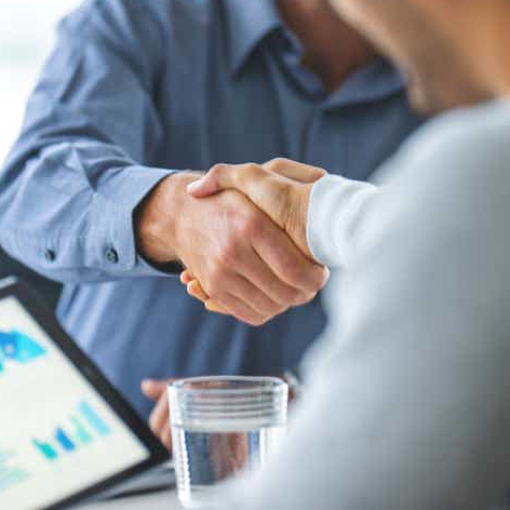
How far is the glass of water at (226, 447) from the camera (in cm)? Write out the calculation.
Endpoints: (194, 376), (194, 507)
True size ≈ 9.3 cm
Size in pixels = 507 - 376 = 131 px
Focal length ≈ 1920 px
Distance from the camera = focal length × true size / size in pixels = 1920 × 9.3 / 131 = 136.3 cm
